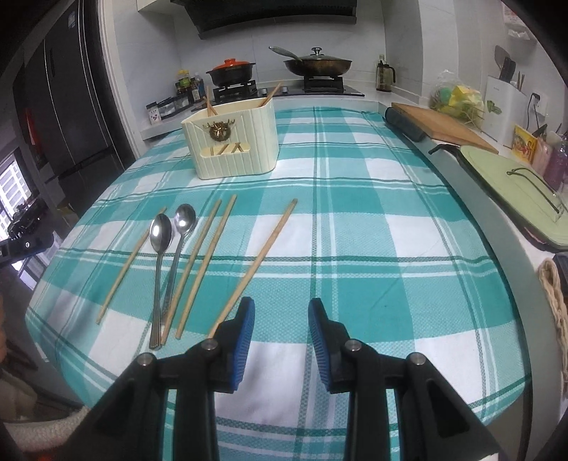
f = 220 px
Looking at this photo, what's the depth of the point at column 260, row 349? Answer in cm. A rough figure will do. Along the camera's viewing axis, the point at column 260, row 349 is 18 cm out.
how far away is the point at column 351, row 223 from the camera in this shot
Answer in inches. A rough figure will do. The point at column 351, row 223 has a depth from the camera of 11 in.
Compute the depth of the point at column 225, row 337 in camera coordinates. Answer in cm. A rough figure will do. Measured from the camera, the point at column 225, row 337 is 8 cm away.
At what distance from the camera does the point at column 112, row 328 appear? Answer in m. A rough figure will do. Relative to the camera, the point at column 112, row 328 sits at a depth of 0.19 m.
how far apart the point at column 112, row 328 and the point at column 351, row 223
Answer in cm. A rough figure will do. Taking depth into account, the point at column 112, row 328 and the point at column 351, row 223 are 33 cm apart.
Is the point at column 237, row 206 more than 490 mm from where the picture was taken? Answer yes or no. No
